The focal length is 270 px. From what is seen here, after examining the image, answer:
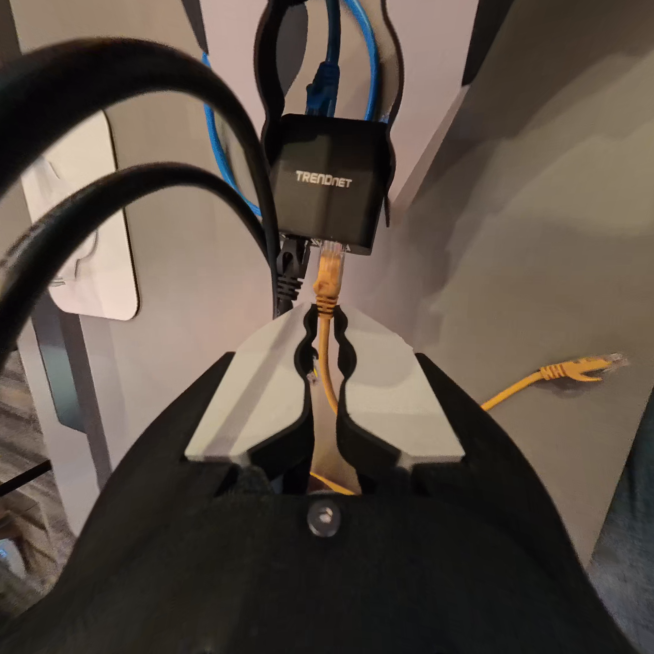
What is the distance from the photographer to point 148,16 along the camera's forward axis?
23.2 cm

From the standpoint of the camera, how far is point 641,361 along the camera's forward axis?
6.68 inches

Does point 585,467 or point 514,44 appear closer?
point 514,44

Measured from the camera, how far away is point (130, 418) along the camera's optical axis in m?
0.384

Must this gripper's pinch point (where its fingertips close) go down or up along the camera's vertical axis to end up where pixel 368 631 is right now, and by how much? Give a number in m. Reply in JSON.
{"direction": "down", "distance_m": 0.052}

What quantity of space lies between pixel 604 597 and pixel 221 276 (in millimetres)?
420

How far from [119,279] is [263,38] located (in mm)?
320

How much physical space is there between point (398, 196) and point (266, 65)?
6.9 centimetres

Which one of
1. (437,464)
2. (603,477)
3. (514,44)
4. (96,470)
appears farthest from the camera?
(96,470)

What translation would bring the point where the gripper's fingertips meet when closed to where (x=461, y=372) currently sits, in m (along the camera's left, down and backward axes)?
(-0.103, 0.045, -0.067)

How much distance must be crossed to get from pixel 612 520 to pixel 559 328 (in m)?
0.163

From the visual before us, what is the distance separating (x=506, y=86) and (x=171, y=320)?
0.345m

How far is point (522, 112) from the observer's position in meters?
0.162

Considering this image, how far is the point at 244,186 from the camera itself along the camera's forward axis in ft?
0.786

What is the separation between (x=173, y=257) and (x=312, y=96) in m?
0.229

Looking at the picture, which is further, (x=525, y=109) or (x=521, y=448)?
(x=521, y=448)

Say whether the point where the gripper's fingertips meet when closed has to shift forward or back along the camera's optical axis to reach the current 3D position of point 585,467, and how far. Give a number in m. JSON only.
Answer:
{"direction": "forward", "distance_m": 0.052}

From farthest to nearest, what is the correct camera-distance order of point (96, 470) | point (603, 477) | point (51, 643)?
point (96, 470) → point (603, 477) → point (51, 643)

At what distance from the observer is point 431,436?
6.7 centimetres

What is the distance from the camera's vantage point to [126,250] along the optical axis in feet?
0.995

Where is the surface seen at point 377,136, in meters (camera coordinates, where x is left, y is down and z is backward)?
(-0.021, -0.079, -0.113)

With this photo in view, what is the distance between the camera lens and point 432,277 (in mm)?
202

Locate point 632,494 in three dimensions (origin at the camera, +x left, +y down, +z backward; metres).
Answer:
(-0.226, 0.124, -0.203)

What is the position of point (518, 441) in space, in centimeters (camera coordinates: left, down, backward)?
(-14.4, 8.6, -20.7)

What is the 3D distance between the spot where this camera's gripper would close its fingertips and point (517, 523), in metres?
0.109

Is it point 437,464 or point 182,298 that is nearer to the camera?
point 437,464

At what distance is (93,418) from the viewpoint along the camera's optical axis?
1.373 ft
